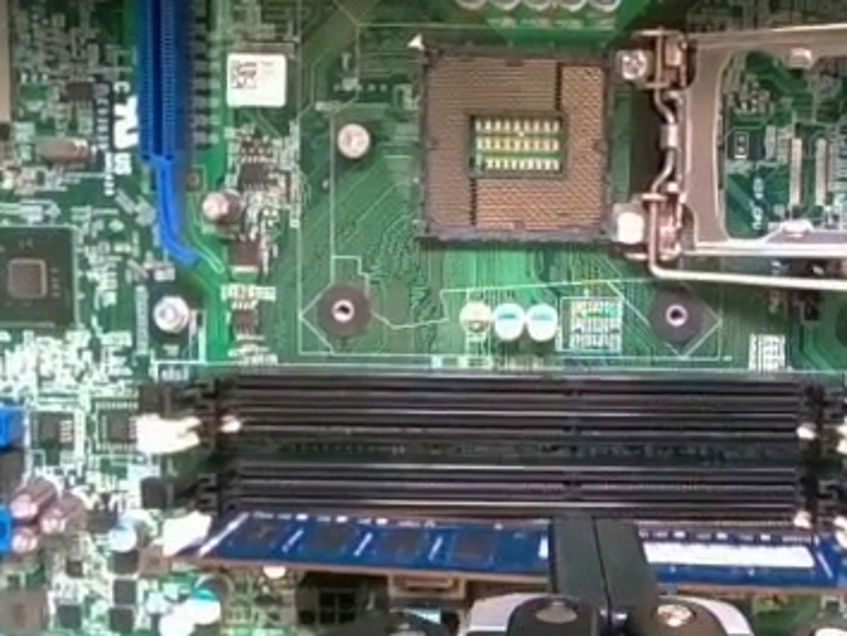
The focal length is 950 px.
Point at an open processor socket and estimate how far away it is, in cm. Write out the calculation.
Location: (522, 154)
Endpoints: (424, 145), (606, 145)
Span in the image = 606 - 424 = 182 px
Actual span ≈ 4.0 cm
Distance from the camera = focal length · actual span / span in the image = 950 · 4.0 / 182 = 20.9 cm
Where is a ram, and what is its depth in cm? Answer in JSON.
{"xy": [405, 543], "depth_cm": 19.9}
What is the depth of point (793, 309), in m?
0.214
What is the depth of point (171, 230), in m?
0.199
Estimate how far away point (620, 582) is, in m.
0.137
